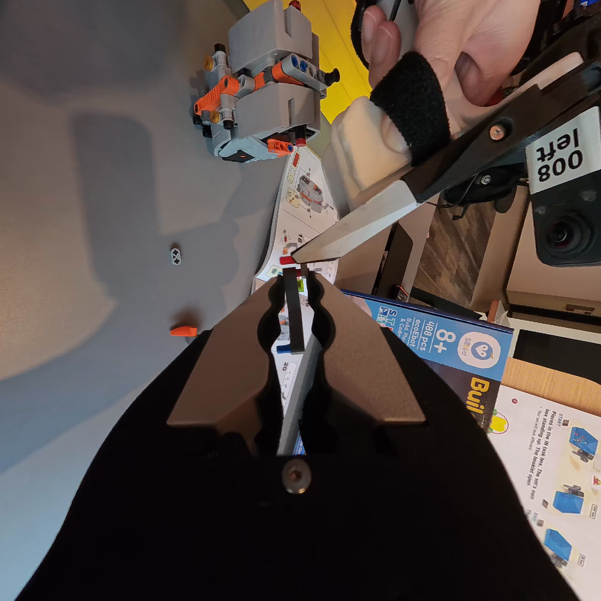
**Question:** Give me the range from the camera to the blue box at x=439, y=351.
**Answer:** 32 cm

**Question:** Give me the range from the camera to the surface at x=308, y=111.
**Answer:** 17 cm

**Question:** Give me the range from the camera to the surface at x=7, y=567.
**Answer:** 19 cm

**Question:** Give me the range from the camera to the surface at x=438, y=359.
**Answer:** 32 cm

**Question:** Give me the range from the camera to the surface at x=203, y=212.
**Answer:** 25 cm

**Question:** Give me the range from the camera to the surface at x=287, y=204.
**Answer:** 31 cm

